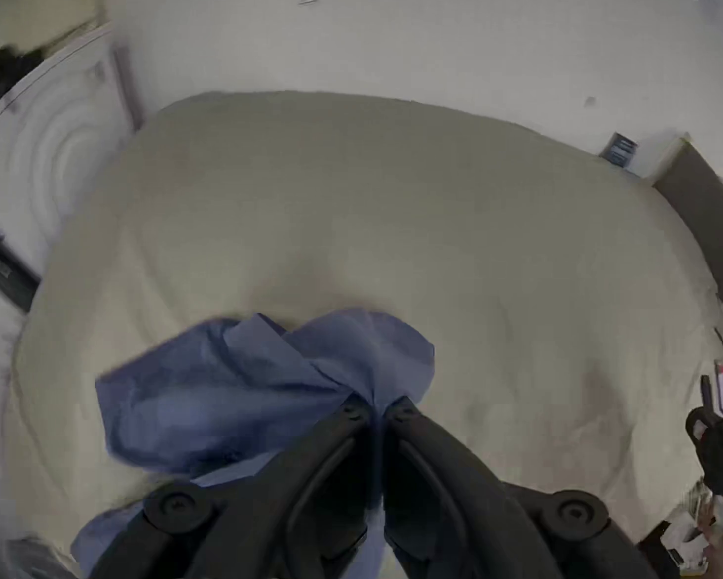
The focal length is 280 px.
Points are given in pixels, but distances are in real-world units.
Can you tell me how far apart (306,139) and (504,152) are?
1.595 feet

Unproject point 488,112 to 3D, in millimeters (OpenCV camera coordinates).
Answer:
(413, -586, 739)

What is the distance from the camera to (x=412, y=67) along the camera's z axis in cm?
64.3

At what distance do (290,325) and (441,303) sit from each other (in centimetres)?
19.6

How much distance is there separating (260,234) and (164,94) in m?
0.859

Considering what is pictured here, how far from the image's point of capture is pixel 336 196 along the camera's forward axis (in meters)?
0.441

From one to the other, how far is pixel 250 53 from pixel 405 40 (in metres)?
0.460

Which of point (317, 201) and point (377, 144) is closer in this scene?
point (317, 201)

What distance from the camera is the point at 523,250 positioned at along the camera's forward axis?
1.403 feet

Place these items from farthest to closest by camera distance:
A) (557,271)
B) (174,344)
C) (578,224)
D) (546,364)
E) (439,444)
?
(578,224) > (557,271) > (546,364) > (174,344) > (439,444)

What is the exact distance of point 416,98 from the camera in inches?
28.68

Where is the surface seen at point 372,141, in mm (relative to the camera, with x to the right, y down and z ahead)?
(21, -316, 542)

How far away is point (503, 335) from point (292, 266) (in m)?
0.301

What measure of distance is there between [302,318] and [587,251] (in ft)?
1.849

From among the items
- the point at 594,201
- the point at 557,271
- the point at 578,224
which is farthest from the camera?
the point at 594,201

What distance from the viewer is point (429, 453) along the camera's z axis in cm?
7.0

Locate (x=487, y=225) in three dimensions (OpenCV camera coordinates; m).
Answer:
(0.220, -0.112, 0.447)

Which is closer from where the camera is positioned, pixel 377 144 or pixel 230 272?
pixel 230 272

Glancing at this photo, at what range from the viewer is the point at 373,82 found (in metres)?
0.693

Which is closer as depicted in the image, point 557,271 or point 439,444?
point 439,444

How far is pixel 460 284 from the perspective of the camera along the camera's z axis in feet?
1.245

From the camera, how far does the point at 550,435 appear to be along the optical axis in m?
0.285

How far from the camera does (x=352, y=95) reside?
0.675 meters
